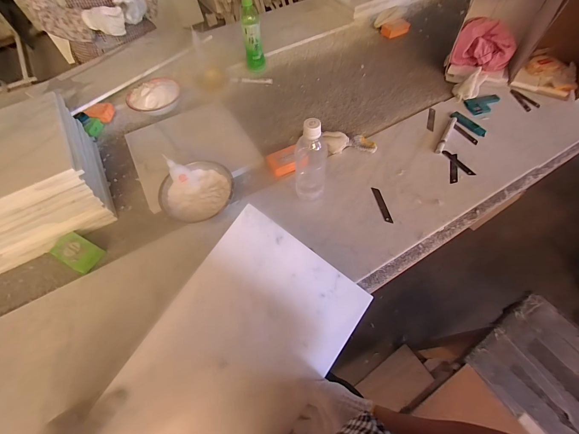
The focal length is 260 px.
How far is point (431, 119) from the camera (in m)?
0.736
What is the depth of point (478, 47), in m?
0.741
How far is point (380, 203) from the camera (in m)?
0.600
